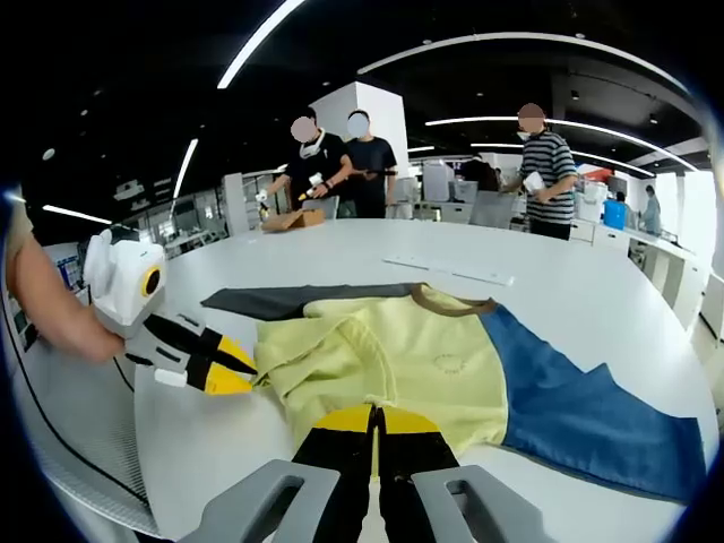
What distance is the brown collar at (453, 301) from the camera at, in mm? -> 342
Give me the depth of point (500, 284). In mm, please. -> 400
What's the camera depth reading for point (562, 381), in mm? -> 171
Tell me which of point (477, 291) and point (523, 447) is more distant from the lens. -> point (477, 291)
